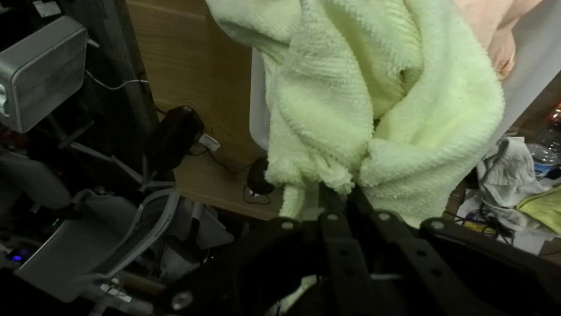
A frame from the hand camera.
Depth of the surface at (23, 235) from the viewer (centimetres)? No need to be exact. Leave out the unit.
247
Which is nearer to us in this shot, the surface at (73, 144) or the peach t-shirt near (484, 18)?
peach t-shirt near (484, 18)
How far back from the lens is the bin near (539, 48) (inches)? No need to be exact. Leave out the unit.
11
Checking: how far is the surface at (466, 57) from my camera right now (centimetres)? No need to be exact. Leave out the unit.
15
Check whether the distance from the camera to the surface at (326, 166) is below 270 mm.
Yep
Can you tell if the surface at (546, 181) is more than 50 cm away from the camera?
Yep
